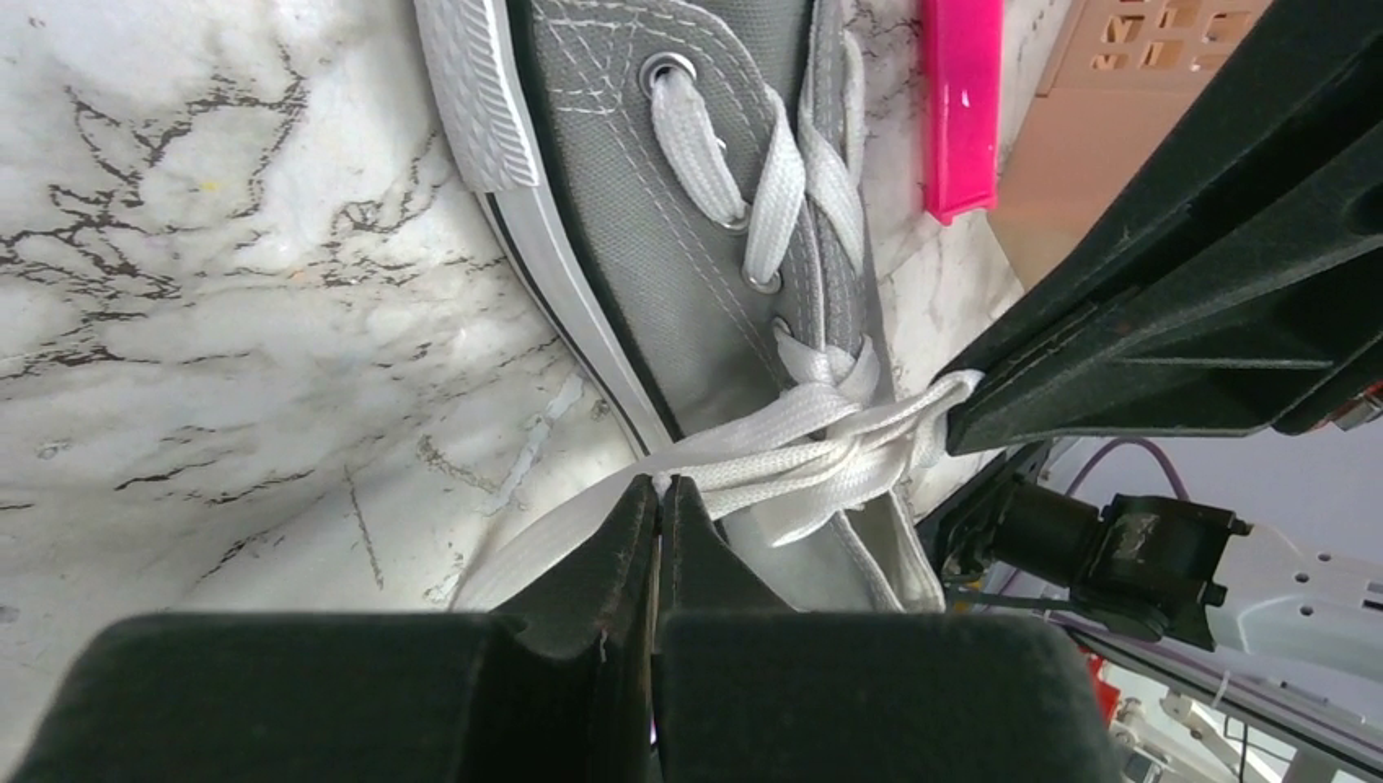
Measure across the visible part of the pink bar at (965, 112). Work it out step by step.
Physical span ≈ 2.5 cm
Opposite edges: (928, 112), (997, 112)
Span in pixels = 997 - 928 = 69 px
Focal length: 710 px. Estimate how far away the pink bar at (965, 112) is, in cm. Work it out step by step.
Distance from the camera = focal length · physical span / span in pixels = 710 · 2.5 / 69 = 25.7 cm
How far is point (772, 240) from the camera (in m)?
0.142
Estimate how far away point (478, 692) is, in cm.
3.3
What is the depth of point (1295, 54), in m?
0.125
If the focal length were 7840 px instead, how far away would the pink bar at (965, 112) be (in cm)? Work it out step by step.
Distance from the camera = focal length · physical span / span in pixels = 7840 · 2.5 / 69 = 284.1 cm
